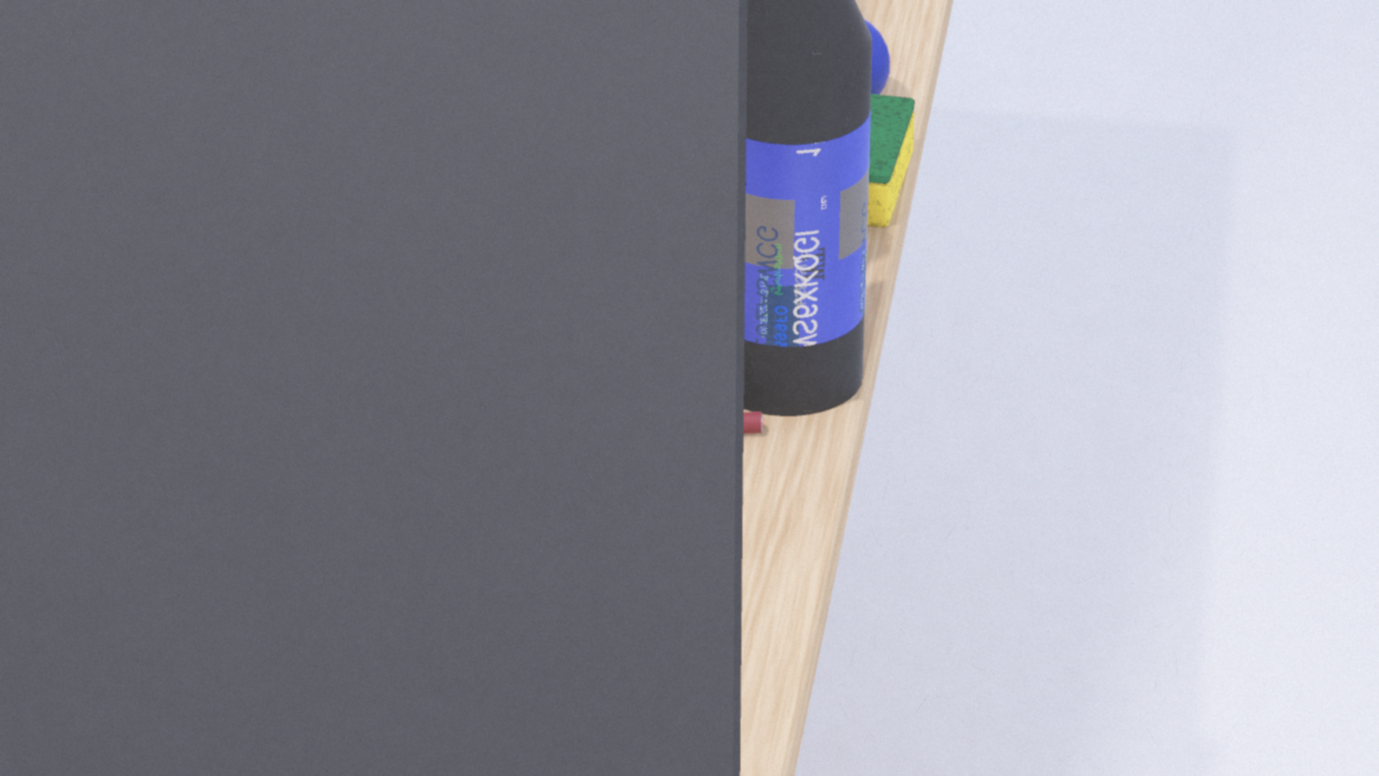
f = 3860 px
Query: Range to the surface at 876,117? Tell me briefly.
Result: Close to 2.07 m.
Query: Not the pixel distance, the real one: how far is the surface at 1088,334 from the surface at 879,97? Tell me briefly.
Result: The distance is about 1.04 m.
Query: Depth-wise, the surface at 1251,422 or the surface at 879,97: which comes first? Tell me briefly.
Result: Looks like the surface at 879,97.
